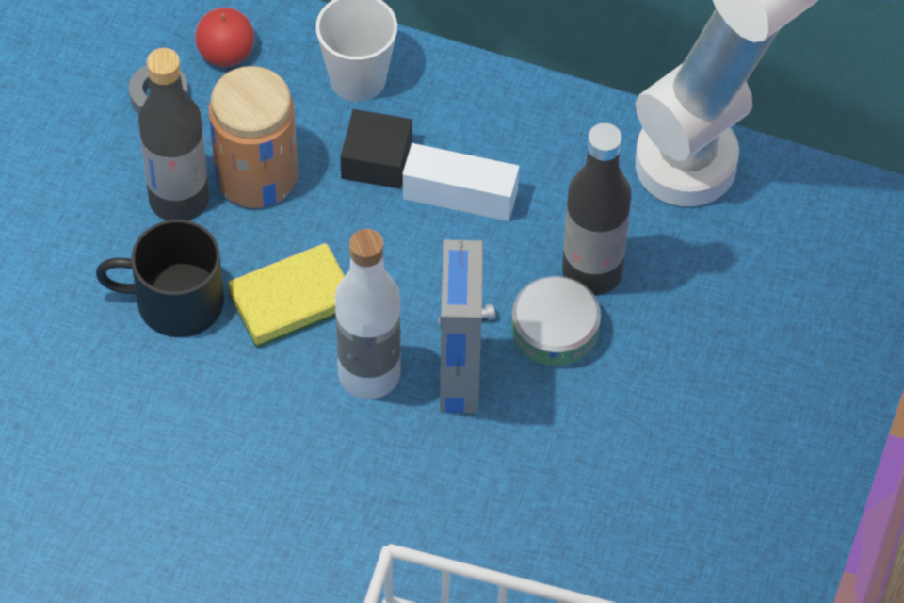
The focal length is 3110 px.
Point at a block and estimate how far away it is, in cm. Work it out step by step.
Location: (460, 182)
Edges: (404, 170), (516, 194)
Apparent size = √((516 - 404)² + (194 - 170)²) = 115 px
Actual size ≈ 11.3 cm
Depth = focal length × actual size / apparent size = 3110 × 11.3 / 115 = 305.6 cm
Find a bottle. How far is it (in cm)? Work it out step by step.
Location: (367, 321)
Edges: (335, 313), (399, 313)
Apparent size = 399 - 335 = 64 px
Actual size ≈ 5.9 cm
Depth = focal length × actual size / apparent size = 3110 × 5.9 / 64 = 286.7 cm
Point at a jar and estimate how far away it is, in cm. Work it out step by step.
Location: (253, 137)
Edges: (212, 139), (295, 134)
Apparent size = √((295 - 212)² + (139 - 134)²) = 83 px
Actual size ≈ 8.0 cm
Depth = focal length × actual size / apparent size = 3110 × 8.0 / 83 = 299.8 cm
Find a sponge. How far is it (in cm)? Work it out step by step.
Location: (287, 295)
Edges: (277, 262), (304, 329)
Apparent size = √((304 - 277)² + (329 - 262)²) = 72 px
Actual size ≈ 7.3 cm
Depth = focal length × actual size / apparent size = 3110 × 7.3 / 72 = 315.3 cm
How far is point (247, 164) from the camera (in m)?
3.016
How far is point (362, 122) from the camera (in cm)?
309.4
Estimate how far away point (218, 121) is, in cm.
298.5
